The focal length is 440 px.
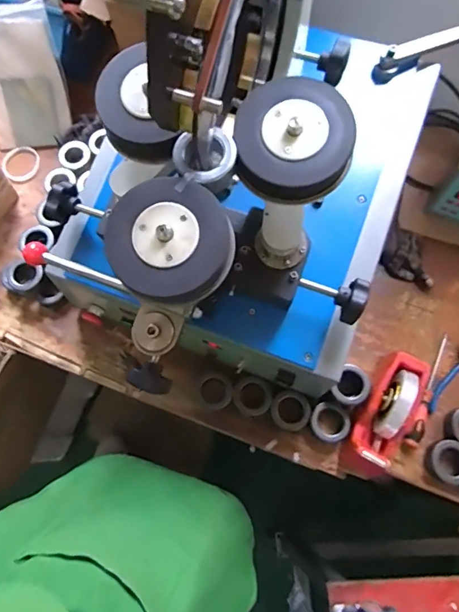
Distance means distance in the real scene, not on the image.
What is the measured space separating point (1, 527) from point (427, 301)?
79.7cm

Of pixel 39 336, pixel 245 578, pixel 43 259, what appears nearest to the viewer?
pixel 43 259

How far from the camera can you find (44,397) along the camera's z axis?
101.7 centimetres

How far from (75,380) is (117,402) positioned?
153 millimetres

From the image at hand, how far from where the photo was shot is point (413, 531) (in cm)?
117.2

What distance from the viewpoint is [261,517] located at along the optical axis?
134.7 centimetres

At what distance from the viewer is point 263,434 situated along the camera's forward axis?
80.6cm

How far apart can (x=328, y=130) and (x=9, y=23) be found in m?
0.741

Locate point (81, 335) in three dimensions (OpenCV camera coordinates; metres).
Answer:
(-0.288, 0.055, 0.839)

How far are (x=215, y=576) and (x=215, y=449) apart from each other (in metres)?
0.806

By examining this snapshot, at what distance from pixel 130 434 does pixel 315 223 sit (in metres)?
1.002

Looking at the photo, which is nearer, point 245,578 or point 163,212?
point 163,212

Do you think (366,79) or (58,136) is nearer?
(366,79)

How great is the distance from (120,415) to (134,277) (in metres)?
1.056

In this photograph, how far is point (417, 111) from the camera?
74.4cm

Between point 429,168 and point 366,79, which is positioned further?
point 429,168

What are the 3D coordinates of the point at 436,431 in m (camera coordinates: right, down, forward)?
(0.357, 0.217, 0.794)

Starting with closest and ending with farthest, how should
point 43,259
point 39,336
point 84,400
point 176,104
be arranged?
point 176,104
point 43,259
point 39,336
point 84,400

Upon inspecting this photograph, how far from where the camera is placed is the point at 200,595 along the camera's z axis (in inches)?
22.09

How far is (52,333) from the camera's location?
0.851 metres

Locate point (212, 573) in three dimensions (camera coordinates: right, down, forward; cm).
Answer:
(-2.6, 36.2, 61.4)

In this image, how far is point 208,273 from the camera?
0.447 m

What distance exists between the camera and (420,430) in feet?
2.549
